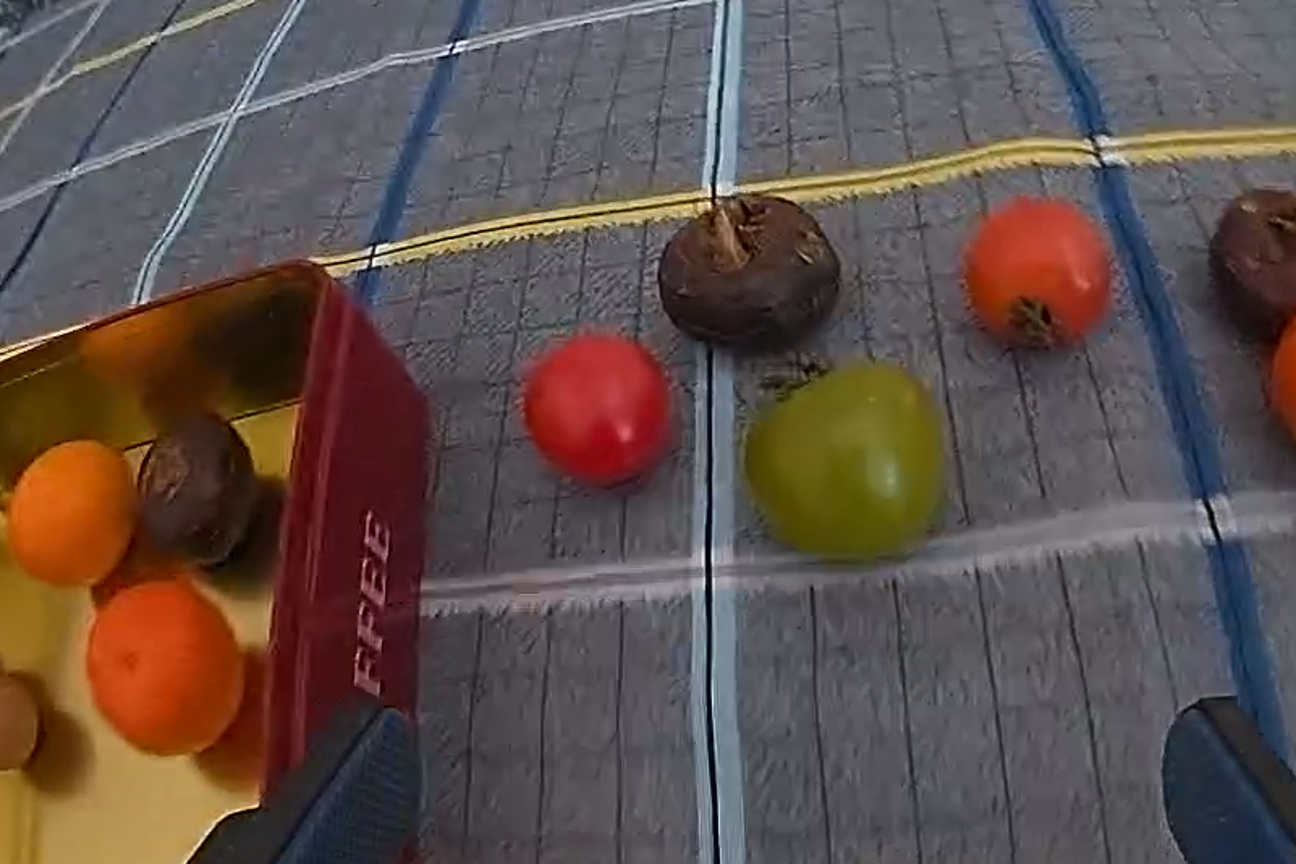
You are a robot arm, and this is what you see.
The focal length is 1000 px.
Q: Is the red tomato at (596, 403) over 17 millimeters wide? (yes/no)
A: Yes.
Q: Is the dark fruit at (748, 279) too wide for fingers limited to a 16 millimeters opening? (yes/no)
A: Yes.
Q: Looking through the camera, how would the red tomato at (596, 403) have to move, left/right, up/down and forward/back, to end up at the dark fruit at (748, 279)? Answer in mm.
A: 30 millimeters to the right, 27 millimeters up, 15 millimeters forward.
